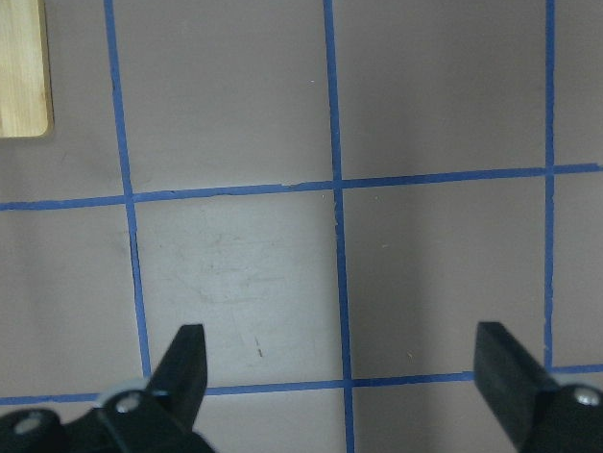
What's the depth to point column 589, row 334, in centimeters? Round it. 52
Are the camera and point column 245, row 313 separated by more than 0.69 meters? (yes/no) No
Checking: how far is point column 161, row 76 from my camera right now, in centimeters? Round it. 50
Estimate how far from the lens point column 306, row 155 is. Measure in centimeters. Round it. 50
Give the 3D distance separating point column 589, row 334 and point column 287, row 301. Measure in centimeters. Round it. 36
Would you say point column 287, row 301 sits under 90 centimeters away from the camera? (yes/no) Yes
